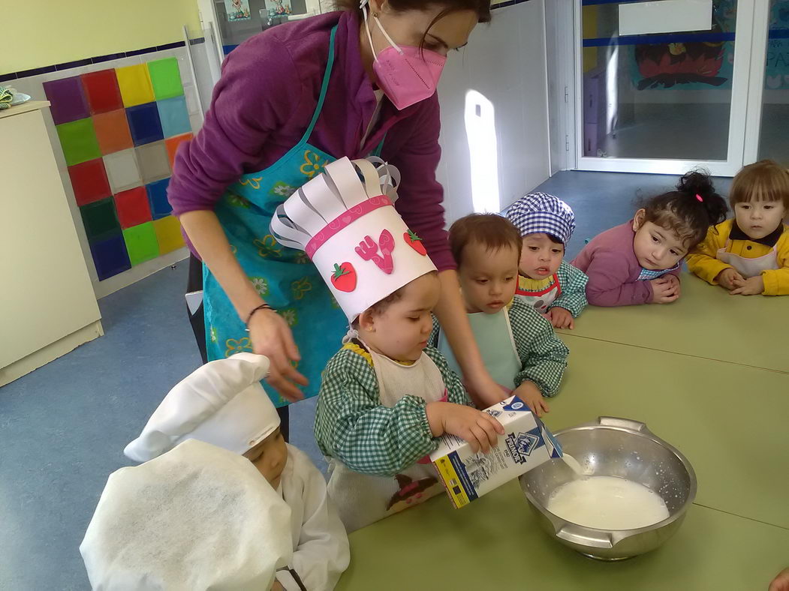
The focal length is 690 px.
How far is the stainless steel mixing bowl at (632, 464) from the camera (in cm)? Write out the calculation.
Edges: (555, 434), (674, 532)
Real size ≈ 21.5 cm
Size in the image = √((674 − 555)² + (532 − 434)²) = 154 px
Depth = focal length × real size / size in the image = 690 × 21.5 / 154 = 96.3 cm
